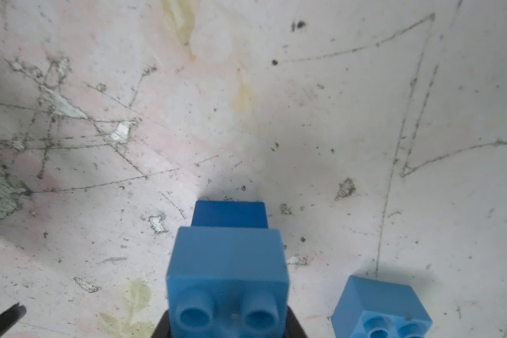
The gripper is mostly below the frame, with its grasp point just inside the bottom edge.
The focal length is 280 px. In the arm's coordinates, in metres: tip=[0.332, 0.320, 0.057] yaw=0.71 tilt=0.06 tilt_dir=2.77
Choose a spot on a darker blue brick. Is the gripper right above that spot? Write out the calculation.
Darker blue brick: at (228, 214)
Where the gripper would land: (224, 325)
Offset right in the picture ≈ 0.001 m
Offset up in the picture ≈ 0.019 m
Picture right, in the arm's axes = (cos(yaw), sin(yaw)) = (cos(0.71), sin(0.71)) = (0.758, 0.652)
Picture up, in the arm's axes = (-sin(yaw), cos(yaw)) = (-0.652, 0.758)
Move = offset right * picture right + offset up * picture up = 0.001 * (0.758, 0.652) + 0.019 * (-0.652, 0.758) = (-0.012, 0.015) m
Target = tip + move = (0.332, 0.320) + (-0.012, 0.015) = (0.320, 0.335) m
Length of the move = sqrt((-0.012)^2 + 0.015^2) = 0.019 m
Lined up (within 0.02 m)? 0.019 < 0.02, so yes
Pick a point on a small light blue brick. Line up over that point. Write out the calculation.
Small light blue brick: at (381, 318)
Where the gripper would land: (224, 325)
Offset right in the picture ≈ 0.071 m
Offset up in the picture ≈ -0.026 m, after correcting for the viewing angle (in raw pixels, the point is above the landing spot)
Picture right, in the arm's axes = (cos(yaw), sin(yaw)) = (cos(0.71), sin(0.71)) = (0.758, 0.652)
Picture up, in the arm's axes = (-sin(yaw), cos(yaw)) = (-0.652, 0.758)
Move = offset right * picture right + offset up * picture up = 0.071 * (0.758, 0.652) + (-0.026) * (-0.652, 0.758) = (0.071, 0.027) m
Target = tip + move = (0.332, 0.320) + (0.071, 0.027) = (0.403, 0.347) m
Length of the move = sqrt(0.071^2 + 0.027^2) = 0.076 m
Lined up before moving (within 0.02 m)? 0.076 >= 0.02, so no
